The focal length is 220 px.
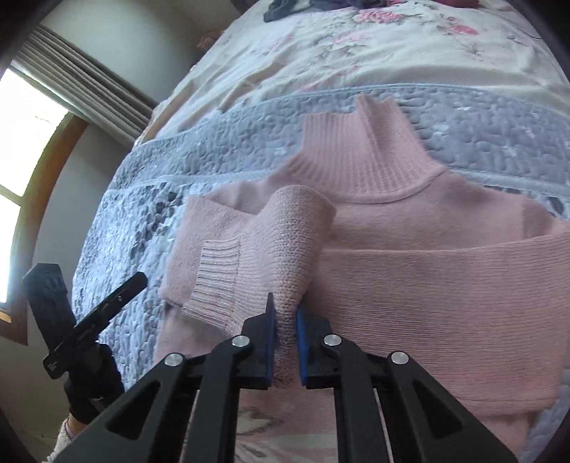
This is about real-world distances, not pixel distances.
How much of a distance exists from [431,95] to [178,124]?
57.2 cm

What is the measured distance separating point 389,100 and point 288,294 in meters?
0.272

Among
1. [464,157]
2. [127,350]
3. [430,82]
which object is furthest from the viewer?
[127,350]

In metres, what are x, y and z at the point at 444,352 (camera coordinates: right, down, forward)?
(0.117, 0.081, 0.114)

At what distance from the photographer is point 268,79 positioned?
0.379m

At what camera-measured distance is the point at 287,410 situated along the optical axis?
153 mm

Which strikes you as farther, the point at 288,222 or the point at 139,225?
the point at 139,225

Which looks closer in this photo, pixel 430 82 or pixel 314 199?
pixel 314 199

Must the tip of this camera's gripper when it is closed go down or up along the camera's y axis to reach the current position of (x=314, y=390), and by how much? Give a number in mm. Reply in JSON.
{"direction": "down", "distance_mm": 87}

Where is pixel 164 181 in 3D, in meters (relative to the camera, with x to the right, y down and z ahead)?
(-0.237, -0.120, 0.372)

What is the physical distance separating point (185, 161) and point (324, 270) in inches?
12.97

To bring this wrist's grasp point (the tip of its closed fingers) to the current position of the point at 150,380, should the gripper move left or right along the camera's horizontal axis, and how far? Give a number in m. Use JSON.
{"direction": "left", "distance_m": 0.045}

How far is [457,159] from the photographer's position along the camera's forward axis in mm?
163

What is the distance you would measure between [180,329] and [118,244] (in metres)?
0.336

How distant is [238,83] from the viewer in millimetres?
383

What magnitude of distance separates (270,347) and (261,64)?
570 mm

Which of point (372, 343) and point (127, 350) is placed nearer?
point (372, 343)

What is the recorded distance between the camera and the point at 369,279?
170 mm

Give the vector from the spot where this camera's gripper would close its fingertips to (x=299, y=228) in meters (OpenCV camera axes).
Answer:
(0.007, -0.045, 0.001)

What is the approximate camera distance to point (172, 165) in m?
0.375

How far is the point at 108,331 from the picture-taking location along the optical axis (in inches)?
11.69

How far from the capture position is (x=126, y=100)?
2.649ft

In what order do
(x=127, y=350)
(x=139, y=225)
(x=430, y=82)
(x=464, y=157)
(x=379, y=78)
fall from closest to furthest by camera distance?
(x=464, y=157)
(x=430, y=82)
(x=379, y=78)
(x=127, y=350)
(x=139, y=225)

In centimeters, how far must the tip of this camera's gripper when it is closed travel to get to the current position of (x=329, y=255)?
8.1

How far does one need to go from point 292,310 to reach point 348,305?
2.98 inches

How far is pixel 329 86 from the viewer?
0.908ft

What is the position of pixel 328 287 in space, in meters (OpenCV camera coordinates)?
(0.037, 0.039, 0.185)
